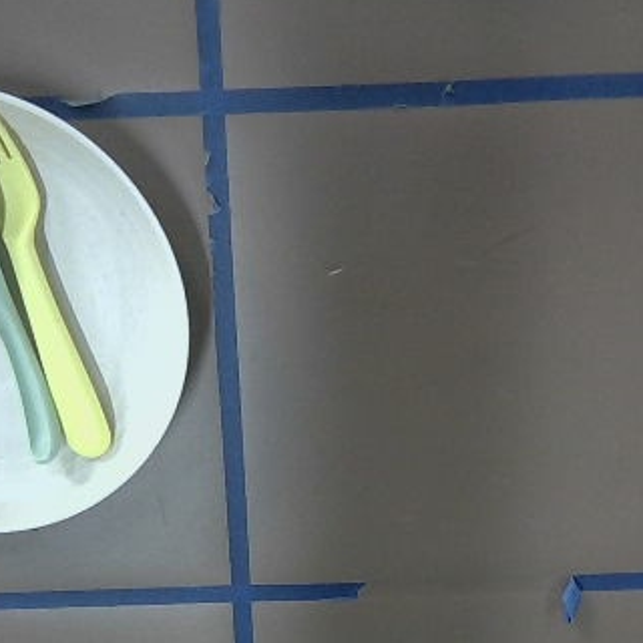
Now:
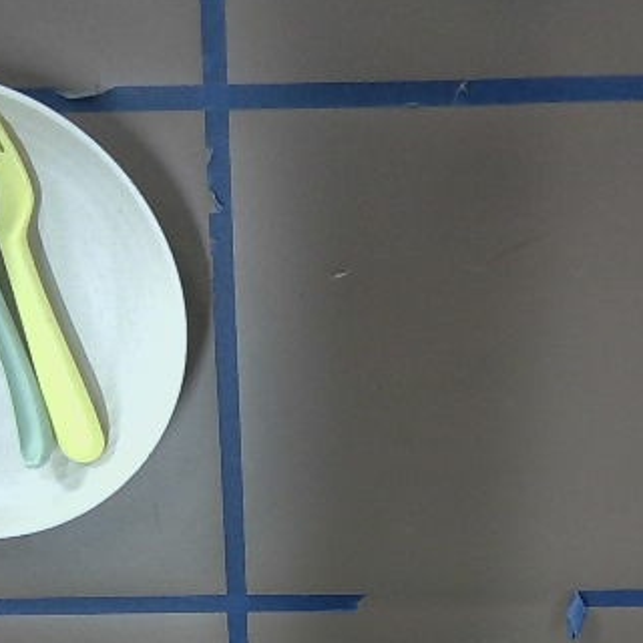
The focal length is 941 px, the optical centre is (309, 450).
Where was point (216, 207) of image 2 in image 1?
[214, 208]
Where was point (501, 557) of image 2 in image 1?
[497, 543]
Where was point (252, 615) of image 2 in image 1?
[256, 605]
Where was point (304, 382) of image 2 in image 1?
[302, 376]
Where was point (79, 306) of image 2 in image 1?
[84, 306]
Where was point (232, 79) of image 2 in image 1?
[227, 84]
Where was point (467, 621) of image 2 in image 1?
[465, 607]
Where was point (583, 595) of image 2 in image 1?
[578, 579]
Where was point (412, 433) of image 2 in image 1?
[408, 423]
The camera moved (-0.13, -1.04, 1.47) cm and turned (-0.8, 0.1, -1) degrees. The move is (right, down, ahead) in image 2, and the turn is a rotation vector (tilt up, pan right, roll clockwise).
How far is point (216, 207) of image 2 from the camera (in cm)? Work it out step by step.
Match in image 1: (214, 208)
Lens distortion: small
Without the rotation = (214, 208) rotated by (0.8, -0.1, 1) degrees = (216, 192)
Disparity in y = 192 − 207 = -15 px
Pixels from centre = 192 − 450 = -258 px
Depth = (focal length × move down − pixels from centre × move ahead) / disparity = (941 × (-1.04) − (-258) × 1.47) / (-15) = (-978.64 − (-379.26)) / (-15) = -599.38 / (-15) = 40.0 cm
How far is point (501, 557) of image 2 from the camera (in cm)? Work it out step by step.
Match in image 1: (497, 543)
Lens distortion: small
Without the rotation = (497, 543) rotated by (0.8, -0.1, 1) degrees = (494, 533)
Disparity in y = 533 − 557 = -24 px
Pixels from centre = 533 − 450 = 83 px
Depth = (focal length × move down − pixels from centre × move ahead) / disparity = (941 × (-1.04) − 83 × 1.47) / (-24) = (-978.64 − 122.01) / (-24) = -1100.65 / (-24) = 45.9 cm
